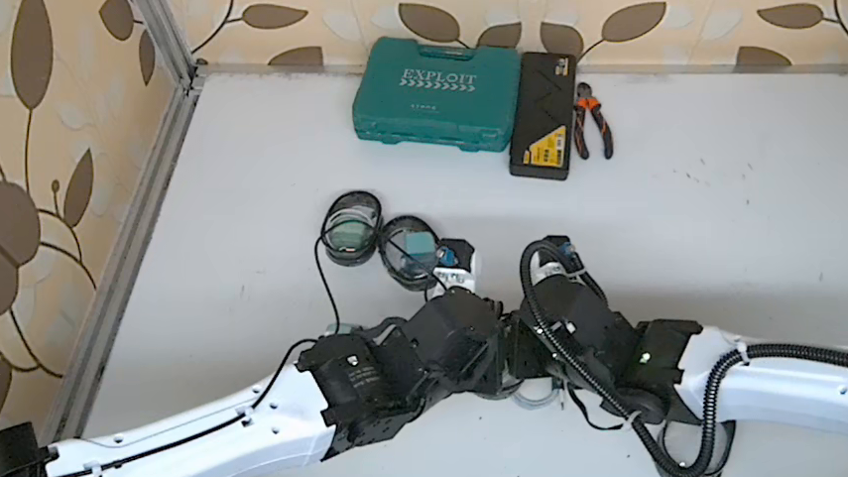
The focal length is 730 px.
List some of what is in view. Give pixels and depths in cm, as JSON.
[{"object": "green plastic tool case", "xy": [413, 95], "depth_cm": 114.2}, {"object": "orange black pliers", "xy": [585, 103], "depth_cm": 116.9}]
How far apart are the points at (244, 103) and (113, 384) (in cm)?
47.0
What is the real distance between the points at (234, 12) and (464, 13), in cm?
37.3
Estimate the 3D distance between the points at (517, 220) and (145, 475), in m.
0.672
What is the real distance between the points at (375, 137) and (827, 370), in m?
0.741
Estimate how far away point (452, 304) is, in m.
0.597
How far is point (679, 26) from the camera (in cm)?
119.2
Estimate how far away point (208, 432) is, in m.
0.488
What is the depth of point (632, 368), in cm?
63.3
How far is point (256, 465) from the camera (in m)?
0.511
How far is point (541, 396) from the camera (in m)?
0.883
